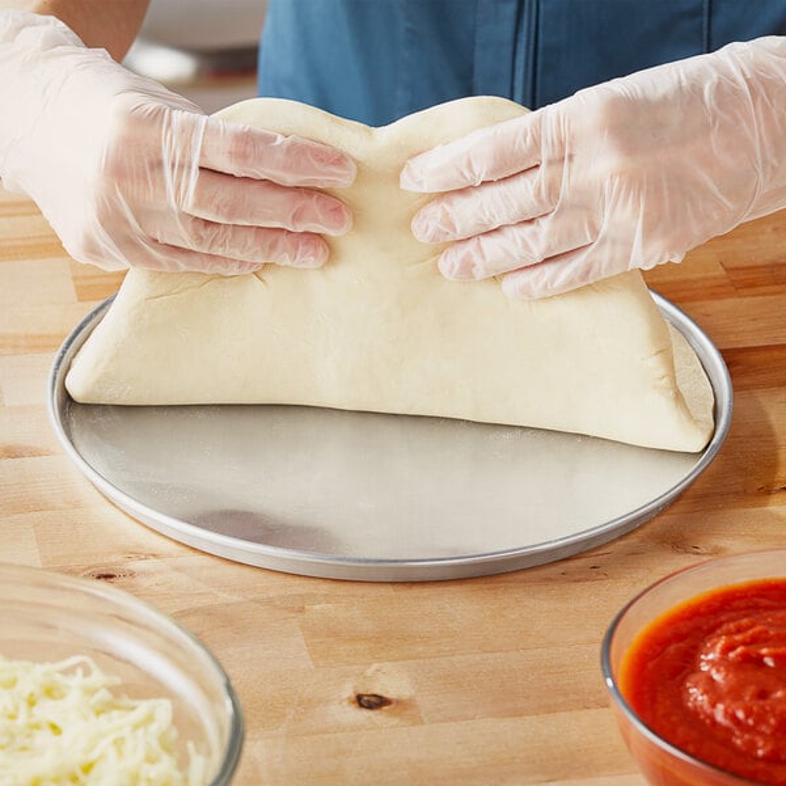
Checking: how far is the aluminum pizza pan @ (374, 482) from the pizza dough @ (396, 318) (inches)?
3.5 in.
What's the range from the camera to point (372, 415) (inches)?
38.3 in.
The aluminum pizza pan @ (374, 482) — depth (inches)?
36.0 in.
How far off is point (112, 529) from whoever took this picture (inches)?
34.9 in.
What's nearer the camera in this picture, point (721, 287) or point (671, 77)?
Point (671, 77).
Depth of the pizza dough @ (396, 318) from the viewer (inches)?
37.4 in.
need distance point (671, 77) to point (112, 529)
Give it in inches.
13.7 in.
